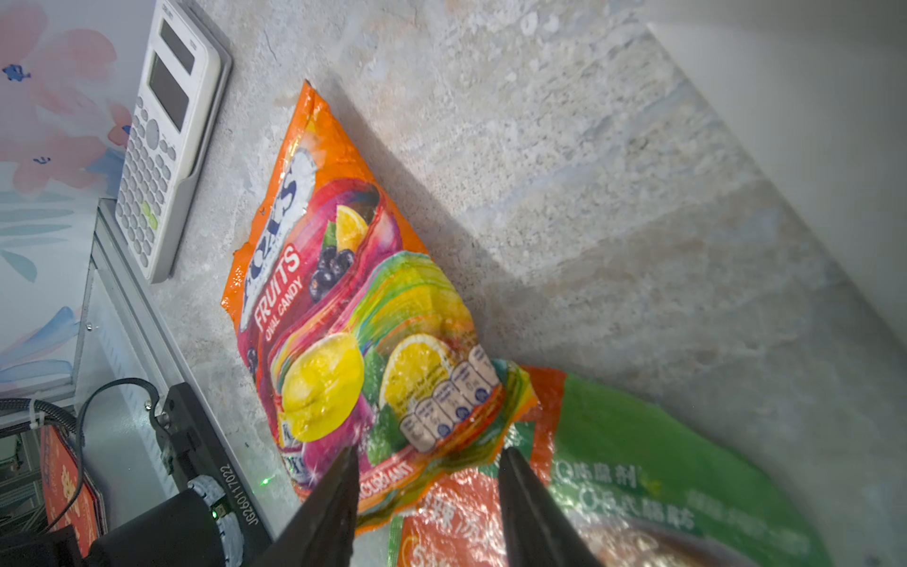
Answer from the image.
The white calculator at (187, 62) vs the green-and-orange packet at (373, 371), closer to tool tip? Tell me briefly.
It's the green-and-orange packet that's closer.
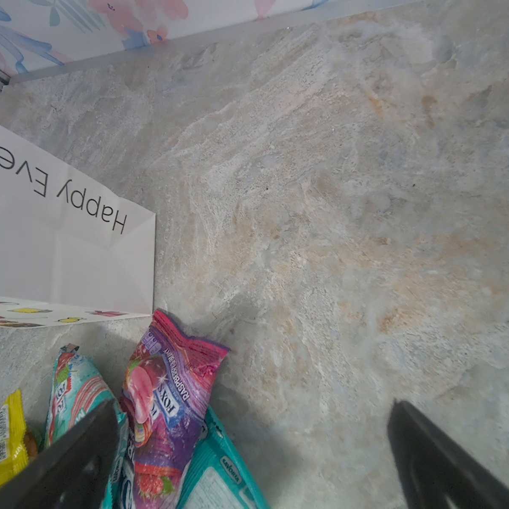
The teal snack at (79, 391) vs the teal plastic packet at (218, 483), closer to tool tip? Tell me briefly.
It's the teal plastic packet that's closer.
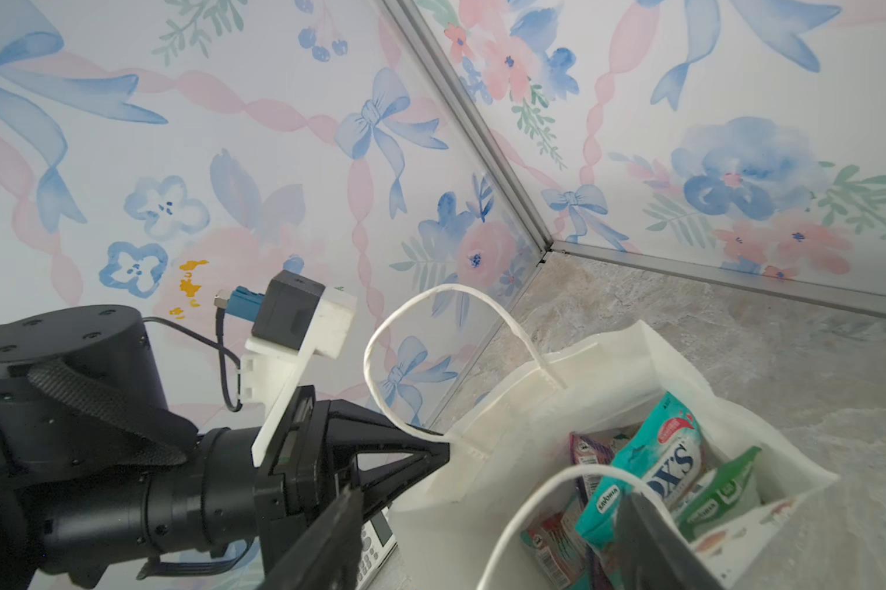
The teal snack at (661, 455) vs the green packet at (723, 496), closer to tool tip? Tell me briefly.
It's the green packet that's closer.
